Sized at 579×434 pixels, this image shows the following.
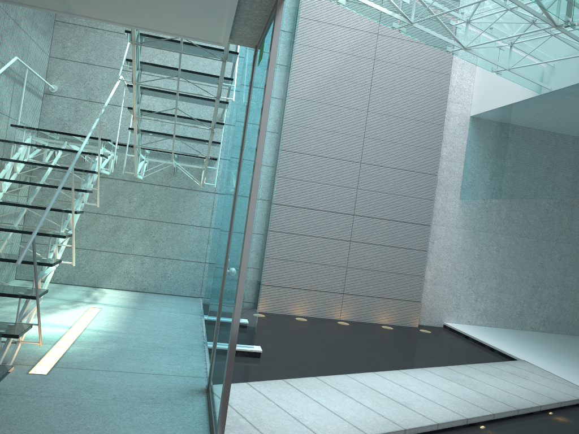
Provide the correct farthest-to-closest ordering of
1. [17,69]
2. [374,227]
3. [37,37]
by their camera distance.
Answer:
[374,227], [37,37], [17,69]

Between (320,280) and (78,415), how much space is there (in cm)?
372

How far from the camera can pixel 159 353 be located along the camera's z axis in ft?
11.4

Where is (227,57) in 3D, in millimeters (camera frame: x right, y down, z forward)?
(-442, -1007, 3546)

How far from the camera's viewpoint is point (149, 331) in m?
4.00

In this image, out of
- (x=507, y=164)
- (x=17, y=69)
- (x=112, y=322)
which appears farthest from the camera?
(x=507, y=164)

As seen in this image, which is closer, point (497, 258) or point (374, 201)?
point (374, 201)

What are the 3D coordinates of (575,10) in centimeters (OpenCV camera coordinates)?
(200, -132, 351)

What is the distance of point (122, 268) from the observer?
5560 mm

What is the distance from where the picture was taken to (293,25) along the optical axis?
4.03 m

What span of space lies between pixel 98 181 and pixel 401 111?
3623mm

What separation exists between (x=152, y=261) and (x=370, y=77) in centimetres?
331

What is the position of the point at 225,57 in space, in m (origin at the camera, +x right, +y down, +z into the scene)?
(-0.45, -1.00, 3.54)

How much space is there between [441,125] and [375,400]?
155 inches

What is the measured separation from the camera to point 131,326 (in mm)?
4084

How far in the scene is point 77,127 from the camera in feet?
18.0

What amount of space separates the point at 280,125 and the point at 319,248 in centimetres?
221

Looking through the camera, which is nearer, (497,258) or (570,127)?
(570,127)

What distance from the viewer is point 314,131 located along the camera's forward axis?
19.1 ft

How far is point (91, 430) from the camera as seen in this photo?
2240mm

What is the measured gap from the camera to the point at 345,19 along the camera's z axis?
5893 mm

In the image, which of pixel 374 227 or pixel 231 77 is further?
pixel 374 227

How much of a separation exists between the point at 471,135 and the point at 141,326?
179 inches
